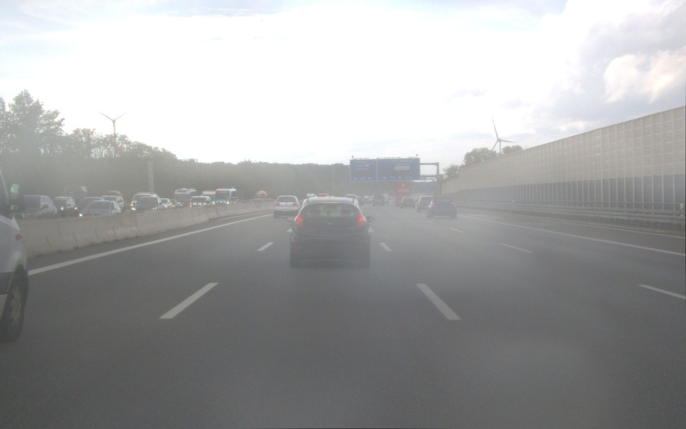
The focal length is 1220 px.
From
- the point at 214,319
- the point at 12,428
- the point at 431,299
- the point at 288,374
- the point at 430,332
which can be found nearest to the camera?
the point at 12,428

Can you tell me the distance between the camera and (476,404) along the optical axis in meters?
8.89

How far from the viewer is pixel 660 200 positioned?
61.4 m

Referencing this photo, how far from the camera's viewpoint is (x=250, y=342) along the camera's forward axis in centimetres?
1228

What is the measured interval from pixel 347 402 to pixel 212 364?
2.29 m

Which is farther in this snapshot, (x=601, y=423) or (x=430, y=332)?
(x=430, y=332)

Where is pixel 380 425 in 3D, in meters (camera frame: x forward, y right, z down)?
(8.02, 0.26, 1.40)

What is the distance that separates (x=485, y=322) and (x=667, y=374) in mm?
4208

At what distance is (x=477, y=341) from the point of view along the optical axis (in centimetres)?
1261

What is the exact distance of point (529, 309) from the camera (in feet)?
53.2

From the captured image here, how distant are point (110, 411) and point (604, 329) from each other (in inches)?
277

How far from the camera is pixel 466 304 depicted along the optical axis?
16.8 m

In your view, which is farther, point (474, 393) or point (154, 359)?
point (154, 359)

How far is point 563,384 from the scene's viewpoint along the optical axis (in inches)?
389

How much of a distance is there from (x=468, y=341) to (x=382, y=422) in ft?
15.0

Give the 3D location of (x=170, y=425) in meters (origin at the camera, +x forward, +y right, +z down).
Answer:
(7.95, -1.11, 1.39)

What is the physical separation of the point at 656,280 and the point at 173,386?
46.4 feet

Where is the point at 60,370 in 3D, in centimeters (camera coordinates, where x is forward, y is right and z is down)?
(1039, -238, 135)

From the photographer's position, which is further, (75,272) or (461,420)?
(75,272)

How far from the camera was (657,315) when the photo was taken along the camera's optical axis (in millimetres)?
15365

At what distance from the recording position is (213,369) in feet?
34.4

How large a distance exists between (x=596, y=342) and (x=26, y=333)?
235 inches

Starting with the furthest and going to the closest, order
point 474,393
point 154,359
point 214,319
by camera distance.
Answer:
point 214,319
point 154,359
point 474,393
